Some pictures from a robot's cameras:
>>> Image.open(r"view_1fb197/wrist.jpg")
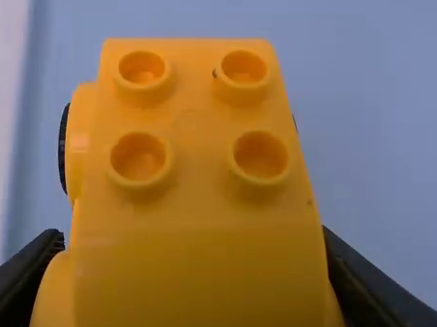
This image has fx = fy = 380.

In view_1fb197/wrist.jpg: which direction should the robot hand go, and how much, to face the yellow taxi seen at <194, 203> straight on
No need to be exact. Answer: right: 0 centimetres and up: 3 centimetres
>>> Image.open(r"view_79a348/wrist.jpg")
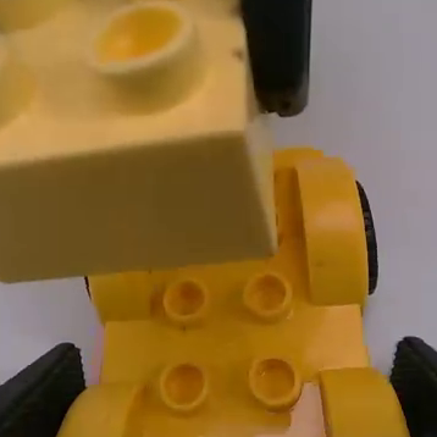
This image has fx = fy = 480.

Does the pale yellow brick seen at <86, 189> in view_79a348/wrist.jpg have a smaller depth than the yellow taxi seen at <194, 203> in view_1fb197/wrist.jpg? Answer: yep
